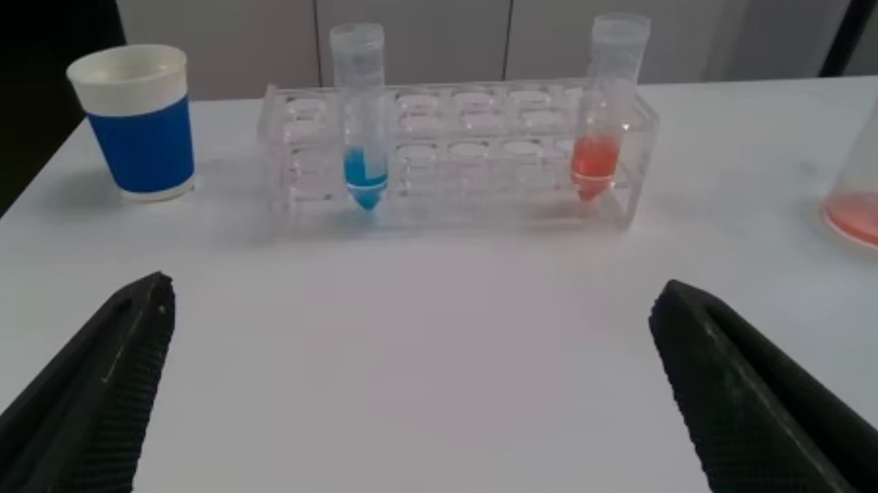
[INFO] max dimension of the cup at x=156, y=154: 11 centimetres.
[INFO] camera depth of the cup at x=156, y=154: 44 centimetres.
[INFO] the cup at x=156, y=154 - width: 6 centimetres.
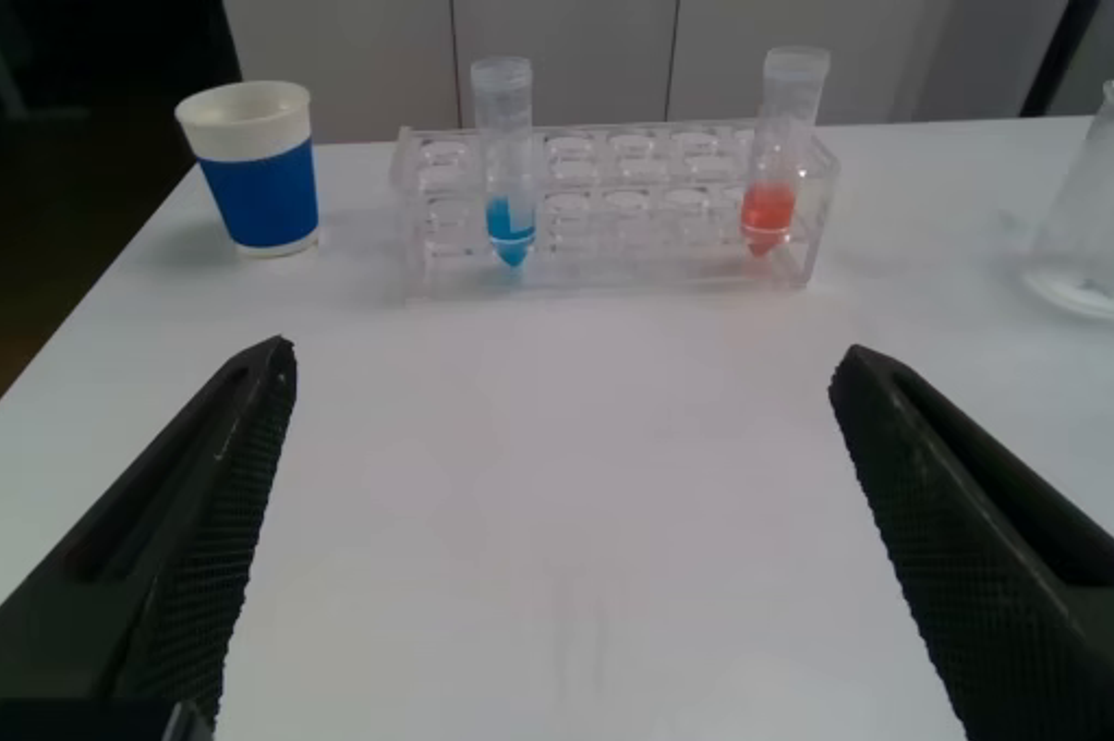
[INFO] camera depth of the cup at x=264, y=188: 43 centimetres.
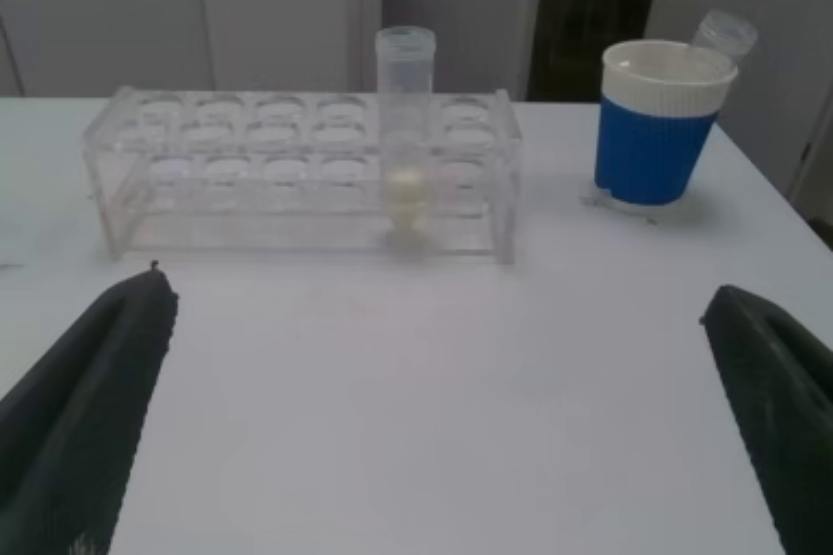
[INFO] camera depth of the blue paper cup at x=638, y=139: 42 centimetres.
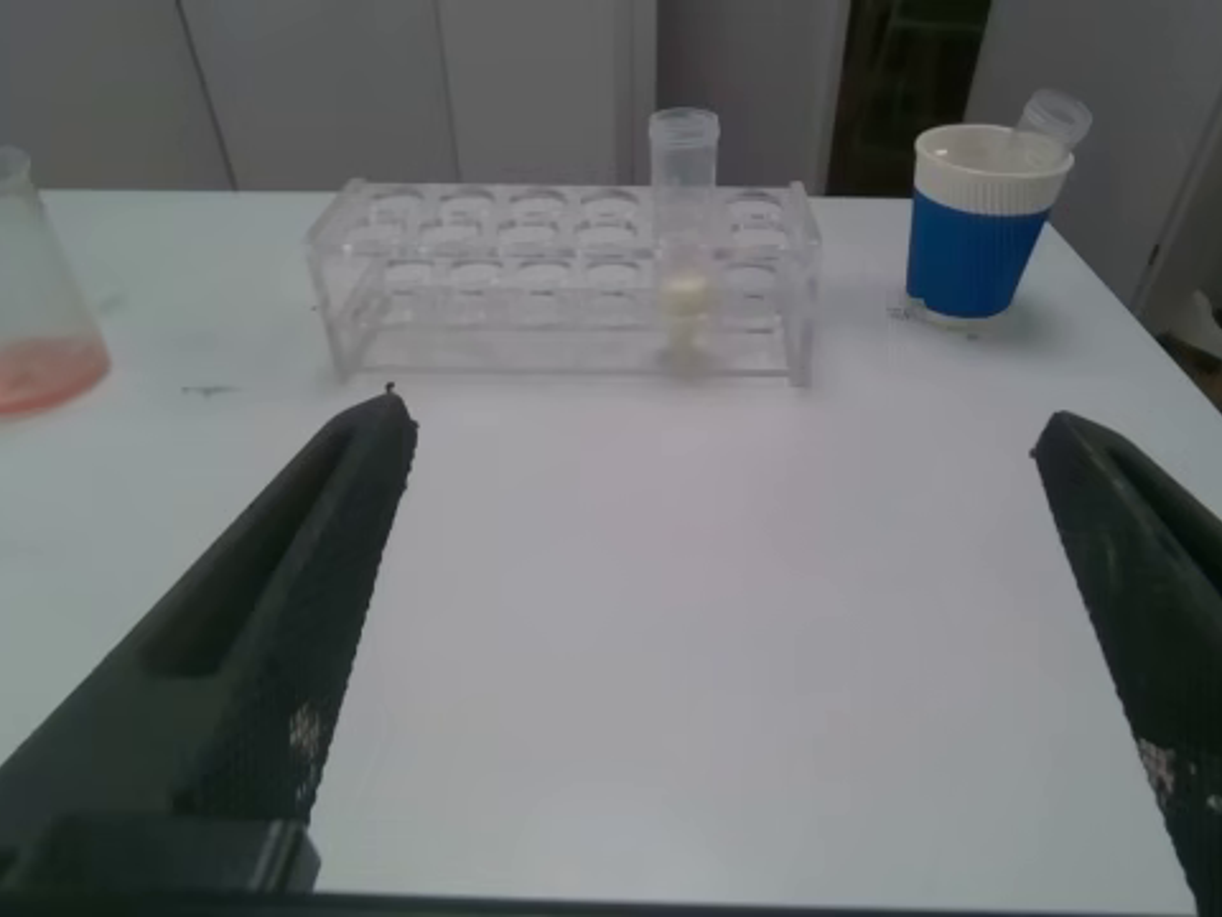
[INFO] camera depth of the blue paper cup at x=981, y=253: 42 centimetres.
